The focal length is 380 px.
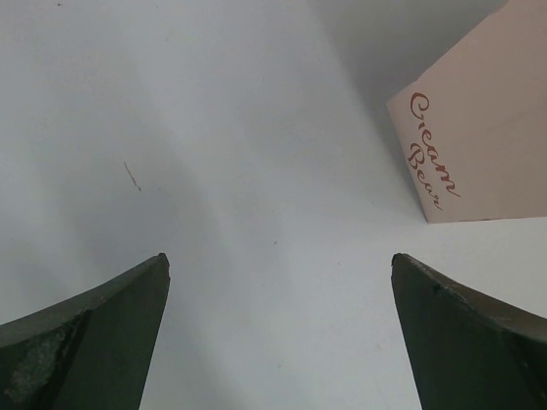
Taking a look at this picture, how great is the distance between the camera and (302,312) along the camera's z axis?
30.8cm

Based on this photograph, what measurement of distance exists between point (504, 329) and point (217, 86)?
284mm

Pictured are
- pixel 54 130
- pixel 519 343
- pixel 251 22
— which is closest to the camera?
pixel 519 343

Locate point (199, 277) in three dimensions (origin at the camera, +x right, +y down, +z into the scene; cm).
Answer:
(-5.8, 5.7, 30.1)

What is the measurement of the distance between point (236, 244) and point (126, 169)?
0.340 feet

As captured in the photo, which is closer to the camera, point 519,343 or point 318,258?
point 519,343

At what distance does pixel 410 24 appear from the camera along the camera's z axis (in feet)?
1.114

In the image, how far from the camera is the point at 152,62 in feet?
1.019

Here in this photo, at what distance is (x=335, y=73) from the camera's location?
12.89 inches

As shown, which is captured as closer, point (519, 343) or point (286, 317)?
point (519, 343)

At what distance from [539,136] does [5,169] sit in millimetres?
345

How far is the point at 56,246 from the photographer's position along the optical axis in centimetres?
29.1

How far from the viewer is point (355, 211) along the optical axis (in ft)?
1.049

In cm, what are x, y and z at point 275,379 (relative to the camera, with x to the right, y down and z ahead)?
(0.2, 14.0, 30.2)

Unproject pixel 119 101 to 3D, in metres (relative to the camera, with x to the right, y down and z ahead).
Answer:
(-0.120, -0.081, 0.305)

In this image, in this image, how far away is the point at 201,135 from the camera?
12.21 inches

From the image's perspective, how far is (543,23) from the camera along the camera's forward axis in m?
0.152

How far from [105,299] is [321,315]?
23.6 cm

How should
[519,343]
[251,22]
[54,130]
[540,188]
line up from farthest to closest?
[251,22] → [54,130] → [540,188] → [519,343]

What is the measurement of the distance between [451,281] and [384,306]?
0.726 feet

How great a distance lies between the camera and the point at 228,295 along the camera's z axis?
302mm

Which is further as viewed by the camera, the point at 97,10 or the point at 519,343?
the point at 97,10

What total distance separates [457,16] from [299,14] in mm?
146
